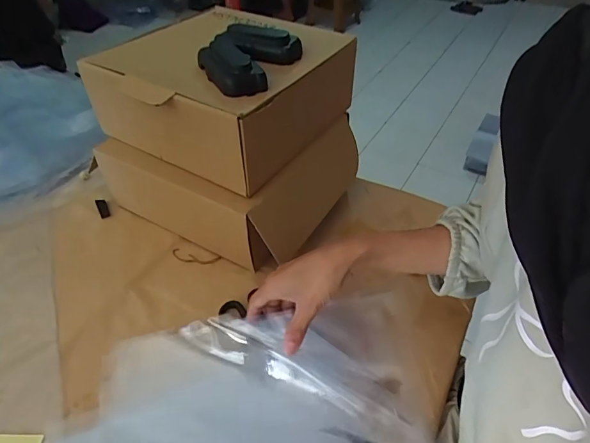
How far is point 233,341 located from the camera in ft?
1.389

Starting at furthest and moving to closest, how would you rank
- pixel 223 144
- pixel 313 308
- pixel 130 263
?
pixel 130 263 → pixel 223 144 → pixel 313 308

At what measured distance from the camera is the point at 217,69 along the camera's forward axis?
1.413 feet

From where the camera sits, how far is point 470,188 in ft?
6.176

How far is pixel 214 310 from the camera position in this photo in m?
0.497

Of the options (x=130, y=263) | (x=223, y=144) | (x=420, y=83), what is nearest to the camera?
(x=223, y=144)

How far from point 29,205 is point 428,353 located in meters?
0.609

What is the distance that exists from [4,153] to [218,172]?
1.561 ft

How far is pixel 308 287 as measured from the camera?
0.388 meters

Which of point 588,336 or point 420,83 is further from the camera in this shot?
point 420,83

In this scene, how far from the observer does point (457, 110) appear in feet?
7.059

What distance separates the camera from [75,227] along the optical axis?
0.594 m

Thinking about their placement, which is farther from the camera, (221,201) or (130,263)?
(130,263)

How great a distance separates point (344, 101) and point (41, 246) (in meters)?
0.460

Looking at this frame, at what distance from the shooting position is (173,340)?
417 millimetres

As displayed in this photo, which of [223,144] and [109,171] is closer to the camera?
[223,144]

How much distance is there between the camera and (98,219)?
0.598 metres

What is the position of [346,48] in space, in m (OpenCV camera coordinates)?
(0.064, -0.215, 0.514)

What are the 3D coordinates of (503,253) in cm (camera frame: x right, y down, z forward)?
(14.6, 2.2, 29.0)

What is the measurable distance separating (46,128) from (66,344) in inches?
18.91

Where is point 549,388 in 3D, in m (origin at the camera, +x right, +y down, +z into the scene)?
(0.147, 0.097, 0.239)

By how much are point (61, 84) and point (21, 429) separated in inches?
30.06

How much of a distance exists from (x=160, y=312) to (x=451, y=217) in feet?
1.123
